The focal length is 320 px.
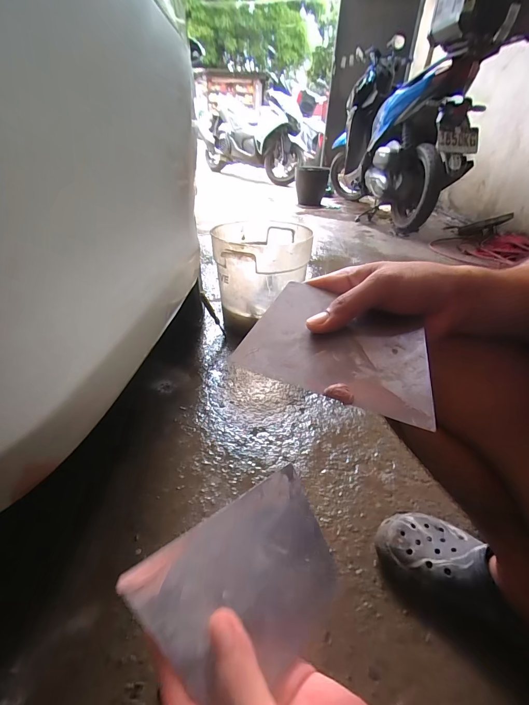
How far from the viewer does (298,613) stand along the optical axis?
218 millimetres

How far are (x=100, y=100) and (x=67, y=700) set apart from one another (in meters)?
0.672

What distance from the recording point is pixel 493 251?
1.650 metres

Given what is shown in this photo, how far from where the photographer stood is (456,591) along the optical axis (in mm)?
440

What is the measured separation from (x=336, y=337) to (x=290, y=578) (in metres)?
0.177

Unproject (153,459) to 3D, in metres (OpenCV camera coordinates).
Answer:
(-0.223, 0.215, 0.653)

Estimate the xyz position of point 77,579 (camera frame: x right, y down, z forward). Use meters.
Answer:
(-0.263, 0.320, 0.456)

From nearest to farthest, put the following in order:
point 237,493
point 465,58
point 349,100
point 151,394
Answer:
point 237,493 → point 151,394 → point 465,58 → point 349,100

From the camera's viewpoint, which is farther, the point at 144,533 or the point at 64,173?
the point at 144,533

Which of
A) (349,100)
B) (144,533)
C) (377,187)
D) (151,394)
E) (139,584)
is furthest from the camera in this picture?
(349,100)

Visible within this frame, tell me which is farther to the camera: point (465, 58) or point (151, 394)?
point (465, 58)

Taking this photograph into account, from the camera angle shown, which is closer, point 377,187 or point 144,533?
point 144,533

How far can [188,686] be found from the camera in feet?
0.572

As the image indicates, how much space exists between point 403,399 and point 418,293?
0.082 m

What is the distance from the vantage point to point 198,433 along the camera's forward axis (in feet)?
2.305

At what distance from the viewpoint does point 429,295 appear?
247 mm

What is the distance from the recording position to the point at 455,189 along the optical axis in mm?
2168

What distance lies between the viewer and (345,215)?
8.026ft

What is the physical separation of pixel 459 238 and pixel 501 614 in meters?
1.940

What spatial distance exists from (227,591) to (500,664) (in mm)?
440

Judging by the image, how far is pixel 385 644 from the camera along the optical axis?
41.9 cm

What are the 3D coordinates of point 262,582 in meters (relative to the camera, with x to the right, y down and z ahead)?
(-0.001, 0.155, 0.218)

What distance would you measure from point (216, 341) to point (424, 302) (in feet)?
2.647
